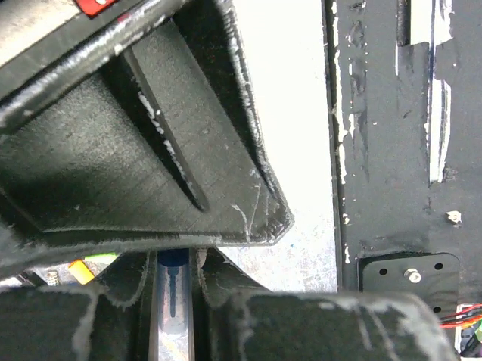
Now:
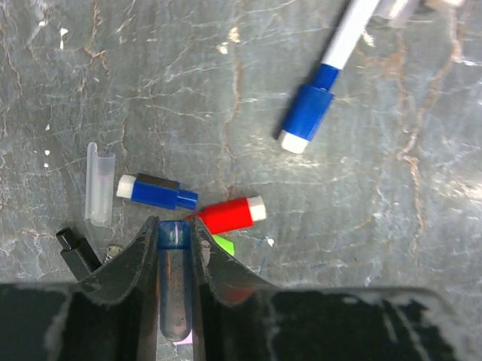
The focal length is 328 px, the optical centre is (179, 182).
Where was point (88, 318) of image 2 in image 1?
on the gripper
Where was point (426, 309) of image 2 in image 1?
on the gripper
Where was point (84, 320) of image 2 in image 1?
on the gripper
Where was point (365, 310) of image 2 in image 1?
on the gripper
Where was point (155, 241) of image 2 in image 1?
on the gripper
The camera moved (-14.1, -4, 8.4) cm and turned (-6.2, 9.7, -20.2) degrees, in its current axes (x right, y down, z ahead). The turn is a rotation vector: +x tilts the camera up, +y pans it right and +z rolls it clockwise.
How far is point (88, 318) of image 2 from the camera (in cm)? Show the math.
Match in image 1: it moves with the camera, so can't triangulate
Estimated depth ~ 4.0 cm
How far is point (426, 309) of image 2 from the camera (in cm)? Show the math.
Match in image 1: it moves with the camera, so can't triangulate
Estimated depth ~ 3.3 cm
